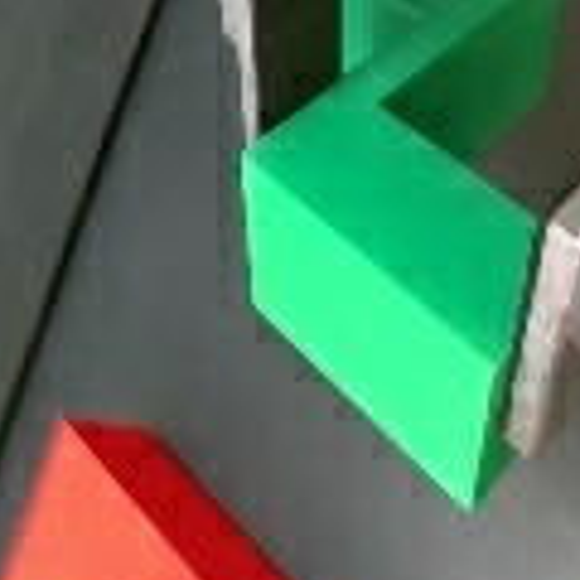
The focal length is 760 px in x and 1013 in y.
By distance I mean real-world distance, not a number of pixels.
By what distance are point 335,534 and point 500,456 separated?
18.4 cm

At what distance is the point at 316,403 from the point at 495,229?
195 millimetres

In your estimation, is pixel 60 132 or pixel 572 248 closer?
pixel 572 248

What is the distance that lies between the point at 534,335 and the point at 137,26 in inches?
12.70

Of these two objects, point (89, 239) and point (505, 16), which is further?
point (89, 239)

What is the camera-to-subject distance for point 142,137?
407 mm

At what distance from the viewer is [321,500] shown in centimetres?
32.5

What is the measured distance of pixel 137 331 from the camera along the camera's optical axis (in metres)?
0.393

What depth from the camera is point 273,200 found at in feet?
0.518

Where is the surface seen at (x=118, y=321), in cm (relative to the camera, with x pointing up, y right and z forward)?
(-1.3, -8.8, 40.2)

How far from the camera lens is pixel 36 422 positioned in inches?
16.75

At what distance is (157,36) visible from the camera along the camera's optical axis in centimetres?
41.0

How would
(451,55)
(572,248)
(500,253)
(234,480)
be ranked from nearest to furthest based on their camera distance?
1. (572,248)
2. (500,253)
3. (451,55)
4. (234,480)

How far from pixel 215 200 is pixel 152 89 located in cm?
6.4

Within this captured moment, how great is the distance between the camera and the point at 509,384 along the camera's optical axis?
0.431 ft

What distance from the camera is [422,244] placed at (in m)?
0.143

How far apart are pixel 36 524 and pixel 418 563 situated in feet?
0.553

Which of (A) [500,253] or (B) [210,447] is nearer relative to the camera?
(A) [500,253]

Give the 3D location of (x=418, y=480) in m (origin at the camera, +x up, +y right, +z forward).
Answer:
(-0.059, 0.053, 0.303)

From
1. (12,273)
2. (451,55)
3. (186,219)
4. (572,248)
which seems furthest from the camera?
(12,273)

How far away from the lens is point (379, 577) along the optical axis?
30.6 cm

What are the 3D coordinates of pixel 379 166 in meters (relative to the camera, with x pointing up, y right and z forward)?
(0.018, 0.018, 0.157)

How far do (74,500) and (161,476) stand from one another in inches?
1.53
